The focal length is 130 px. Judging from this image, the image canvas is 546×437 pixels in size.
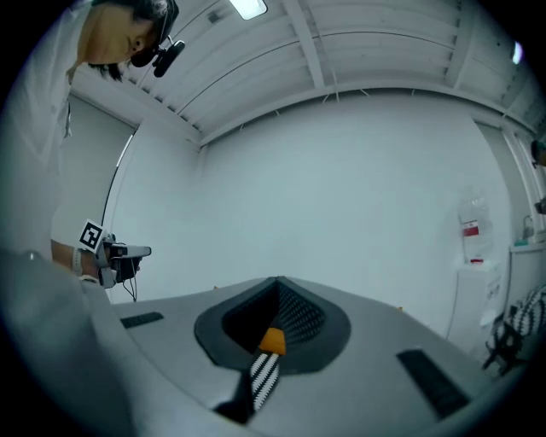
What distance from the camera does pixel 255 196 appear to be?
1185mm

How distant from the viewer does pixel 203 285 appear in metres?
1.228

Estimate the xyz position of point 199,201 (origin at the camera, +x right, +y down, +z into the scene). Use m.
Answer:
(-1.038, -0.196, 1.547)

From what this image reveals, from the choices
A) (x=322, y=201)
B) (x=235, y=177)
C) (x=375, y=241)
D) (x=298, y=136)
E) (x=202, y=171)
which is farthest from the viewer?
(x=202, y=171)

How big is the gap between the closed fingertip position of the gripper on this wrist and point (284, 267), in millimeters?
900

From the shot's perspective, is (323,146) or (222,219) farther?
(222,219)

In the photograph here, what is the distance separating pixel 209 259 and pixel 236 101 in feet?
6.292

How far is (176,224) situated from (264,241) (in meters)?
1.191

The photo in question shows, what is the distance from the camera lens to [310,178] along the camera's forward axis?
1.006 meters

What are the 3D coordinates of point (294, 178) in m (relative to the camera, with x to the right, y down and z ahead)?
(0.145, -0.313, 1.061)

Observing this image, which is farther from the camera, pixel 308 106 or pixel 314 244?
pixel 308 106

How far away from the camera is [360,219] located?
79.4cm

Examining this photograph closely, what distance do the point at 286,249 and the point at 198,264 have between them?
110.2 cm

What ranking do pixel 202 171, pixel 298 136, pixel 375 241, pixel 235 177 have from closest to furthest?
1. pixel 375 241
2. pixel 298 136
3. pixel 235 177
4. pixel 202 171

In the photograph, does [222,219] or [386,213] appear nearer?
[386,213]

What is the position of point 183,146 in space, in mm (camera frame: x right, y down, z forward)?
(-1359, -1007, 1492)

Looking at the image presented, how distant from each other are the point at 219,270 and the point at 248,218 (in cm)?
61.1

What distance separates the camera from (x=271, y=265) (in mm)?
980

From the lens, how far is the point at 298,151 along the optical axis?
1106 millimetres

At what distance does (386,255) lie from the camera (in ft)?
2.207

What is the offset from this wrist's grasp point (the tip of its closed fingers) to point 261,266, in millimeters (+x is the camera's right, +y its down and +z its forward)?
(-125, 366, 906)

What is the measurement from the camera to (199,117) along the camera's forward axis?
1.400 meters

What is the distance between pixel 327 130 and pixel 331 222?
86.7 centimetres

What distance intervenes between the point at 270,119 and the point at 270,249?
1498 millimetres

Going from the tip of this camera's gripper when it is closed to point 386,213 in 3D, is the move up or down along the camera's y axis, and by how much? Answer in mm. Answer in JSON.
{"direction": "up", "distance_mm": 66}

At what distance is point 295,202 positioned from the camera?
101.3cm

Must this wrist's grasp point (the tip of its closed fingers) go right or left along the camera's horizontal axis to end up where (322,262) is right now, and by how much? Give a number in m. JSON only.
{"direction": "right", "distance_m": 0.321}
